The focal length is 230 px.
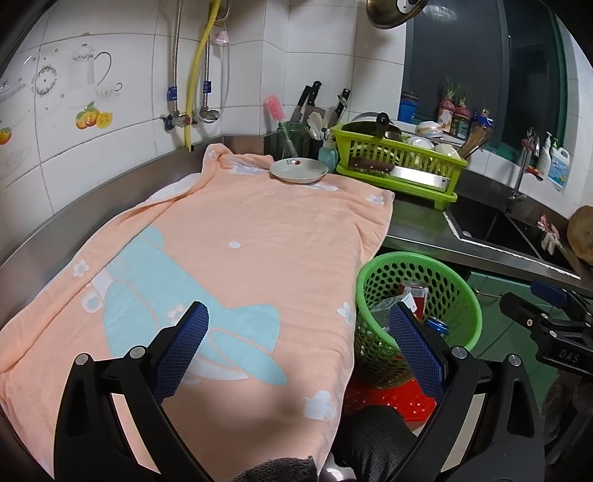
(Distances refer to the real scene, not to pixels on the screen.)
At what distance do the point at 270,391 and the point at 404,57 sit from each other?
1.056 metres

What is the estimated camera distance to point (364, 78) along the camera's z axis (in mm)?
705

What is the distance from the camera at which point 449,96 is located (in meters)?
0.666

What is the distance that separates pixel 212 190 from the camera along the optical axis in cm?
58.4

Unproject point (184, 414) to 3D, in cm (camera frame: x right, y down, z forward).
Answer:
(-11.6, 17.7, 16.0)

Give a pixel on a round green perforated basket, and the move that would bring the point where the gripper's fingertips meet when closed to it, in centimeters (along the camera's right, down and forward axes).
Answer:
(456, 282), offset (34.7, 5.7, 28.1)

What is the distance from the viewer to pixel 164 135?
1.646 ft

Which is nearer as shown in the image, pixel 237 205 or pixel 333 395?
pixel 333 395

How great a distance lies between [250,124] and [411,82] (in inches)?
27.64

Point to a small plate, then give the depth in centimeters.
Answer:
(298, 169), 72.7 centimeters

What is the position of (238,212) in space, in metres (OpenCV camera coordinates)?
(-0.135, -0.062, 0.497)

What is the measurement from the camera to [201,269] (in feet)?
1.119

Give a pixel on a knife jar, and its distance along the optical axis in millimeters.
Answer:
(297, 137), 772 millimeters

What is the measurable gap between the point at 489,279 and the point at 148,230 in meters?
0.844

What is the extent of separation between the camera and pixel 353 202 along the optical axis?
55.2 centimetres

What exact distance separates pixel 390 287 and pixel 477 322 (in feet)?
0.760

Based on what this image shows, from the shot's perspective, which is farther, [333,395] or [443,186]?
[443,186]

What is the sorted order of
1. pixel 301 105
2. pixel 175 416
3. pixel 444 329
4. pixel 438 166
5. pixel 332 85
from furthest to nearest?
1. pixel 301 105
2. pixel 332 85
3. pixel 438 166
4. pixel 444 329
5. pixel 175 416

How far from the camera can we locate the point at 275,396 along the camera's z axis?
0.195 meters

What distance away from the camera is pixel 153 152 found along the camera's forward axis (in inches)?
19.19

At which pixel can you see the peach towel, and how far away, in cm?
(237, 252), 38.4 cm
